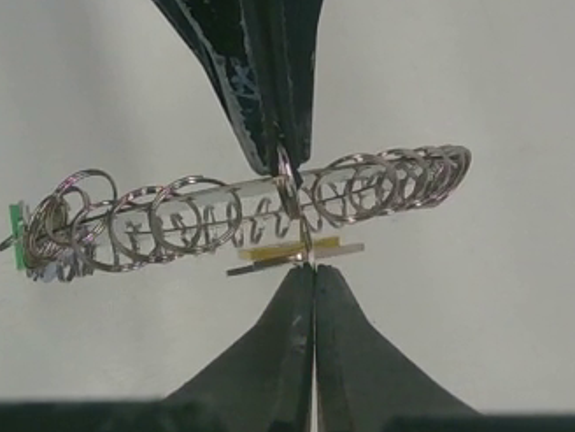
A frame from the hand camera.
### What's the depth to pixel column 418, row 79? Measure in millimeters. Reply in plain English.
The camera is 541 mm from pixel column 418, row 79.

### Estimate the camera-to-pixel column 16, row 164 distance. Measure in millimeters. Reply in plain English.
Close to 441 mm.

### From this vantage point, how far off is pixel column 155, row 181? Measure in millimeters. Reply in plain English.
Depth: 466 mm.

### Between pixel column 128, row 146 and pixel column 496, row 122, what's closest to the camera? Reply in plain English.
Looks like pixel column 128, row 146.

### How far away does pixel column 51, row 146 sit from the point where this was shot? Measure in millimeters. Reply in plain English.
Around 449 mm.

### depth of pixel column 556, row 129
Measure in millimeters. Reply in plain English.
It's about 579 mm away.

